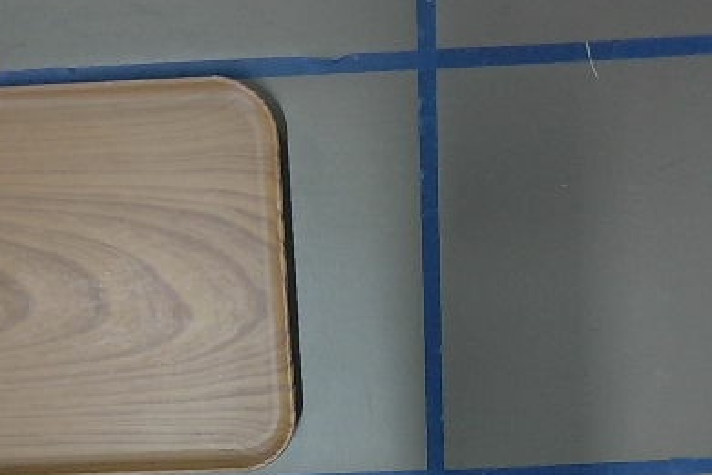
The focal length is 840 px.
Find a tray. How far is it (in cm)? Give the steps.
Location: (17, 280)
Edges: (12, 89), (29, 474)
Apparent size = √((29 − 12)² + (474 − 89)²) = 385 px
Actual size ≈ 22.3 cm
Distance from the camera = focal length × actual size ÷ apparent size = 840 × 22.3 ÷ 385 = 48.7 cm
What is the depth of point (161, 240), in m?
0.472
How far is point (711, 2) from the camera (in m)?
0.440
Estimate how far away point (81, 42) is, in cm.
45.0
